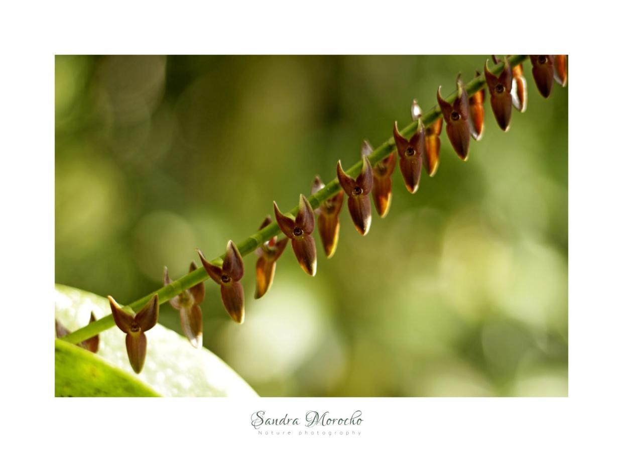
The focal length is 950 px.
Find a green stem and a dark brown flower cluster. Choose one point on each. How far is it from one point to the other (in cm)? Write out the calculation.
Green stem: pixel (274, 226), depth ≈ 10.5 cm
Dark brown flower cluster: pixel (358, 197), depth ≈ 10.8 cm
Difference across the image ≈ 1.0 cm
Depth difference = 10.8 - 10.5 = 0.3 cm
Total distance = √(difference across the image² + depth difference²) = √(1.0² + 0.3²) = 1.0 cm
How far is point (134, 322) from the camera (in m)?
0.108
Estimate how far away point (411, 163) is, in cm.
11.0
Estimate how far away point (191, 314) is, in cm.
11.4
